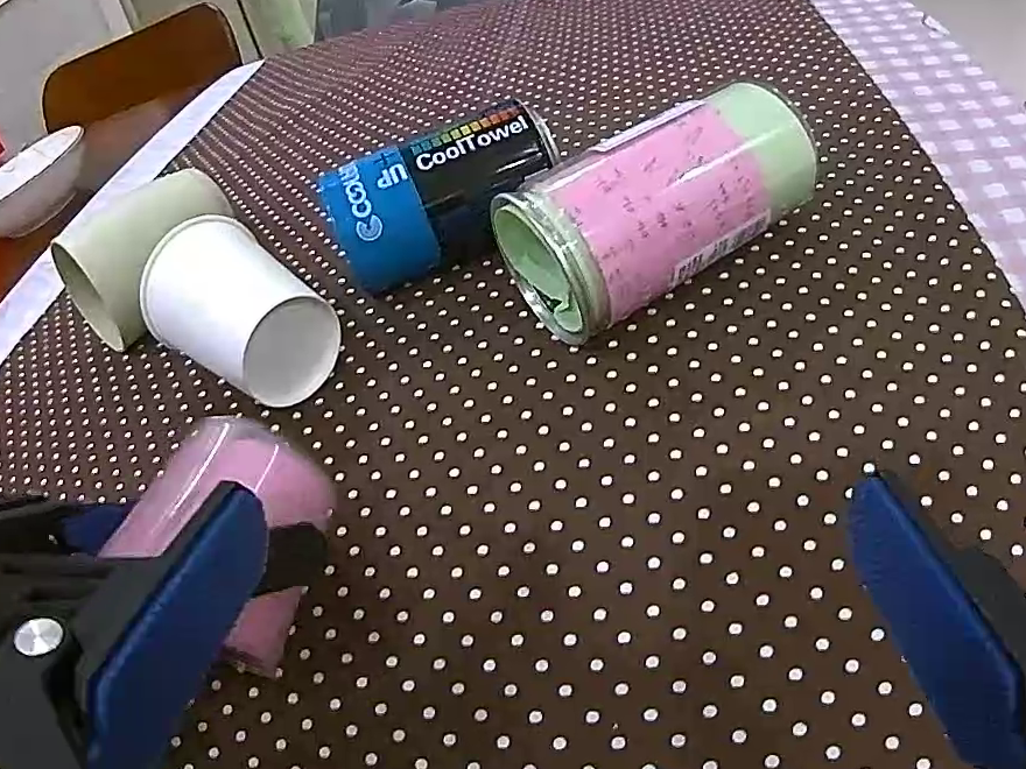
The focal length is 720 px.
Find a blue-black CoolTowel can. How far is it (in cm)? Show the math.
Location: (408, 210)
Endpoints: (336, 238), (554, 154)
Size in pixels = sqrt((554 - 336)^2 + (238 - 154)^2) = 234 px
Actual size: about 10.7 cm
Depth = focal length * actual size / size in pixels = 720 * 10.7 / 234 = 32.9 cm
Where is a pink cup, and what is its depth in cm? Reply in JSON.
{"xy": [239, 452], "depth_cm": 18.1}
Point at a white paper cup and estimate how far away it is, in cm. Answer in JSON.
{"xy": [219, 300], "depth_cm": 28.2}
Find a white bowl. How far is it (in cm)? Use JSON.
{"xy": [32, 183], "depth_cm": 55.5}
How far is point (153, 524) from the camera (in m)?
0.15
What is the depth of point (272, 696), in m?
0.19
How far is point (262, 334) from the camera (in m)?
0.28
